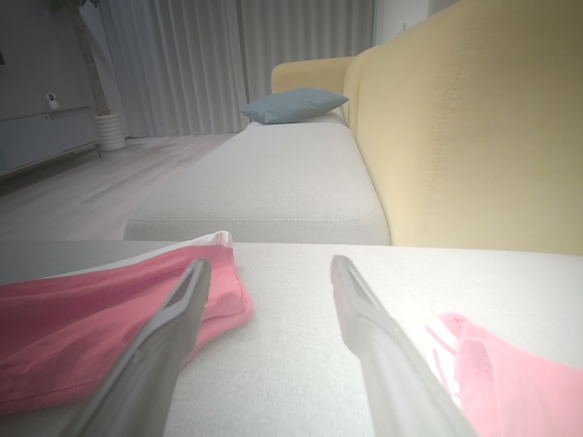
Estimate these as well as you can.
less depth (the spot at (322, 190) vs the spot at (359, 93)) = spot at (322, 190)
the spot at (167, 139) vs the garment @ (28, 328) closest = garment @ (28, 328)
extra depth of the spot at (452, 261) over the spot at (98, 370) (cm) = 16.9
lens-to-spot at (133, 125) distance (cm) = 385.2
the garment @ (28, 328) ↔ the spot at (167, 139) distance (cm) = 382.0
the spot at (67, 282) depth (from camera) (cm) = 26.0
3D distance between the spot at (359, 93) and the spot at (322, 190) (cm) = 103.0
